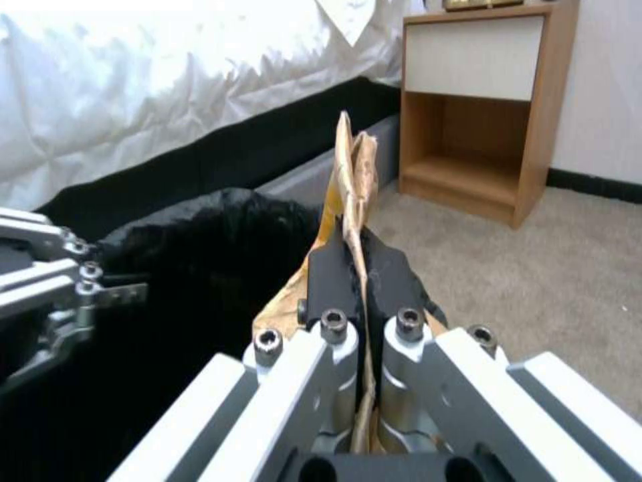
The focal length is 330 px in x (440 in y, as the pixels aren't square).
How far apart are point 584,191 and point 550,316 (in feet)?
1.96

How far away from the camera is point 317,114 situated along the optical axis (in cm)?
93.3

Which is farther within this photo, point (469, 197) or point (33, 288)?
point (469, 197)

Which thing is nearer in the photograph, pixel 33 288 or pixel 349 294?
pixel 349 294

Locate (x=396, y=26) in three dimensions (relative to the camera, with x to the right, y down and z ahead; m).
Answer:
(0.218, -0.482, 0.955)

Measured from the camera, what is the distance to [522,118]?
1.10 meters

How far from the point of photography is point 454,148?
4.232 feet

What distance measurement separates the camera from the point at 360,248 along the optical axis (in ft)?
0.37

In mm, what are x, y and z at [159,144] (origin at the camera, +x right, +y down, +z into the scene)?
(-302, -140, 605)

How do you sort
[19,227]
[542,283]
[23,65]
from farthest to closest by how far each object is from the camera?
1. [542,283]
2. [23,65]
3. [19,227]

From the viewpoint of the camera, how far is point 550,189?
111.9 cm

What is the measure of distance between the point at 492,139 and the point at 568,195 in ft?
0.91

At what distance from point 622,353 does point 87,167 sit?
3.211 feet

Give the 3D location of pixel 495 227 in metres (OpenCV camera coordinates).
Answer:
(0.517, -0.038, 0.970)

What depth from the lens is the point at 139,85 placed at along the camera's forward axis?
0.55m

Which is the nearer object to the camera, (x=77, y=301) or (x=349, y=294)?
(x=349, y=294)

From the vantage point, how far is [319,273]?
0.355ft

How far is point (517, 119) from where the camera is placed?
111.1 cm

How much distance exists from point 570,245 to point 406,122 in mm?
547

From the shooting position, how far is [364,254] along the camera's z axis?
115 mm

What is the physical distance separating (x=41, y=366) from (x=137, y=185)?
0.52 metres

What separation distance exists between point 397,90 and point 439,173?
0.28 metres

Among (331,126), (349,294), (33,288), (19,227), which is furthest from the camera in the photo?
(331,126)
